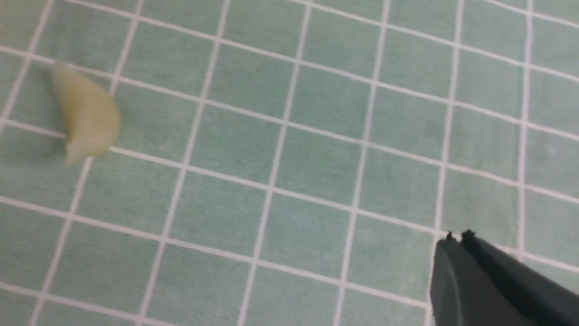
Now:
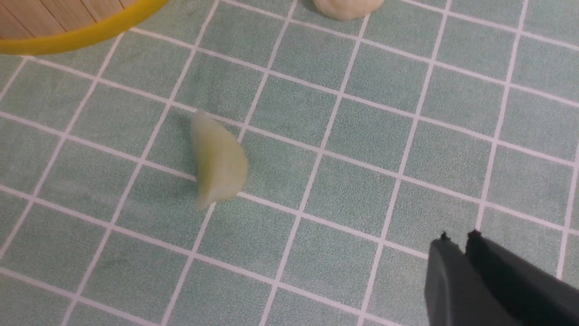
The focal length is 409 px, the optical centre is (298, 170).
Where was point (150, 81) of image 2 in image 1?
[4, 33]
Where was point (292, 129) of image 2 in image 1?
[170, 79]
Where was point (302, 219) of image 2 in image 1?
[187, 172]
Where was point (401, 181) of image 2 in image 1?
[287, 127]
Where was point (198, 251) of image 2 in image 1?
[76, 212]
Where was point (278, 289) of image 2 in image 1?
[167, 244]
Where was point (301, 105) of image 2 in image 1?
[179, 53]
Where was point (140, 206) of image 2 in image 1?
[5, 171]
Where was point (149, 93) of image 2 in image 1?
[4, 47]
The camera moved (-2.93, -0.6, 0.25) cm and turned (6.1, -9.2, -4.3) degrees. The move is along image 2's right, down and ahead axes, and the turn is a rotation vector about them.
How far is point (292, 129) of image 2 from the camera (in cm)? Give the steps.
In image 1: (170, 79)
Lens distortion: small
Without the rotation = (170, 79) rotated by (-6.1, 9.2, 4.3) degrees = (246, 120)
Shift in x = 246 - 292 = -46 px
Pixels from centre = 246 - 298 = -52 px
Depth = (focal length × move right - pixels from centre × move ahead) / shift = (409 × (-2.93) - (-52) × 0.25) / (-46) = (-1198.37 - (-13)) / (-46) = -1185.37 / (-46) = 25.8 cm
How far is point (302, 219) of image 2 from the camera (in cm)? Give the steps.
In image 1: (187, 172)
Lens distortion: small
Without the rotation = (187, 172) rotated by (-6.1, 9.2, 4.3) degrees = (253, 209)
Shift in x = 253 - 302 = -49 px
Pixels from centre = 253 - 298 = -45 px
Depth = (focal length × move right - pixels from centre × move ahead) / shift = (409 × (-2.93) - (-45) × 0.25) / (-49) = (-1198.37 - (-11.25)) / (-49) = -1187.12 / (-49) = 24.2 cm
